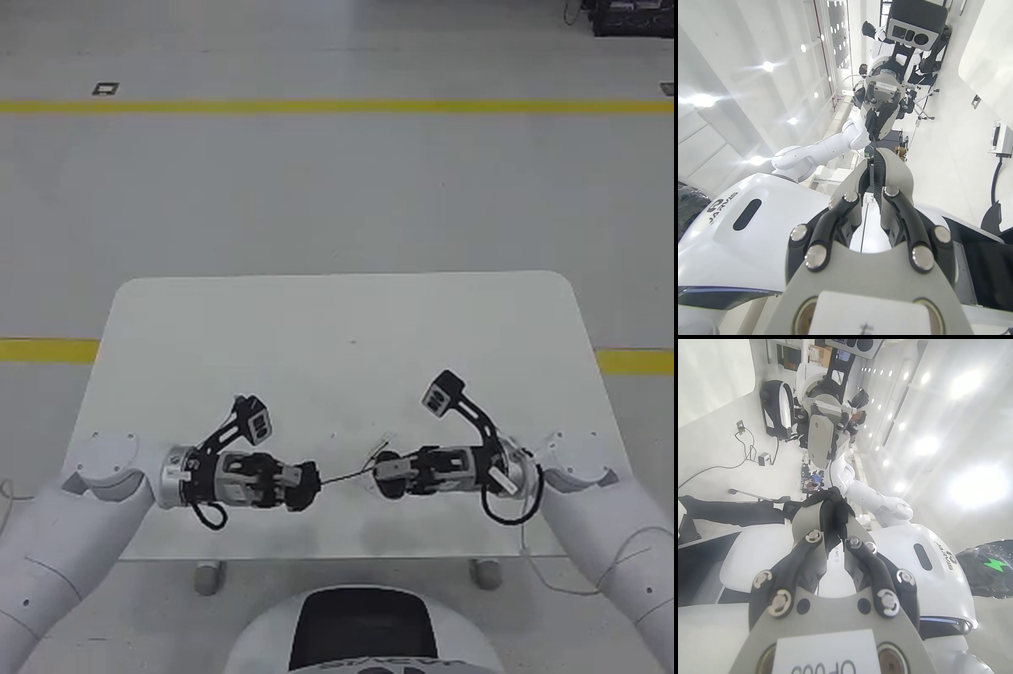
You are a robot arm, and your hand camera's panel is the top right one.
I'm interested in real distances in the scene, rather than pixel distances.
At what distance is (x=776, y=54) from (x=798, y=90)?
1146 millimetres

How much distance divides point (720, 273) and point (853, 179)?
0.369 metres

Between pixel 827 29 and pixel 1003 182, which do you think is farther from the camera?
pixel 827 29

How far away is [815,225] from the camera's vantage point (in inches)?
3.33

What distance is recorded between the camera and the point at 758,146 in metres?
5.086

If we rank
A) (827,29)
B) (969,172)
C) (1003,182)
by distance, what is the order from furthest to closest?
(827,29) > (969,172) > (1003,182)

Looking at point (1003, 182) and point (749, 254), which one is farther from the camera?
point (1003, 182)

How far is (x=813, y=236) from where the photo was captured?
7.3 centimetres

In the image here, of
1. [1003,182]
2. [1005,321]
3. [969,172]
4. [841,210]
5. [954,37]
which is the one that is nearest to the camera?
[841,210]

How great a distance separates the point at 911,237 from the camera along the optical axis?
0.206 feet

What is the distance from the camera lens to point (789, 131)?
572.6cm

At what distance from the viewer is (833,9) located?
5.023 m

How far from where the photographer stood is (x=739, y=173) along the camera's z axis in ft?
16.001

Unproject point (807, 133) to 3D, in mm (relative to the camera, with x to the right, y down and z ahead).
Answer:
(-1571, -1514, 6487)

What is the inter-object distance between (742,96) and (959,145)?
16.849ft

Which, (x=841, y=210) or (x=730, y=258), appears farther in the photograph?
(x=730, y=258)

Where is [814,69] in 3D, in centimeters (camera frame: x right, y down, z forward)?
(-120.3, -405.0, 583.6)

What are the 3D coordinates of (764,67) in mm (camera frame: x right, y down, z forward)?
(-2268, -2935, 4394)

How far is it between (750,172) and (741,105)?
2.012 meters

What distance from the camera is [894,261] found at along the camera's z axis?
0.059m

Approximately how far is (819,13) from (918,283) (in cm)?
776.3

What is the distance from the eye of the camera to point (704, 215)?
37.6 centimetres

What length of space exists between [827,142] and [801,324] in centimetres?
51.2
